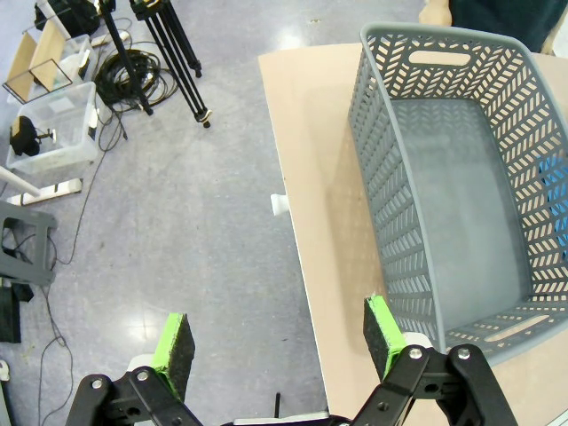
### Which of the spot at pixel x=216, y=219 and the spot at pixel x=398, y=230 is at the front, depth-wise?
spot at pixel x=398, y=230

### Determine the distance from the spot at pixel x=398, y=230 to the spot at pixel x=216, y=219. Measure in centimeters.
103.5

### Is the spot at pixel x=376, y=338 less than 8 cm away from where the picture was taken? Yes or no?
No

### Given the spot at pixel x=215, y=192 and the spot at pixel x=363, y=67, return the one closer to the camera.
spot at pixel x=363, y=67

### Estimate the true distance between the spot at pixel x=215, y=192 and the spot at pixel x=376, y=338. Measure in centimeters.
119.5

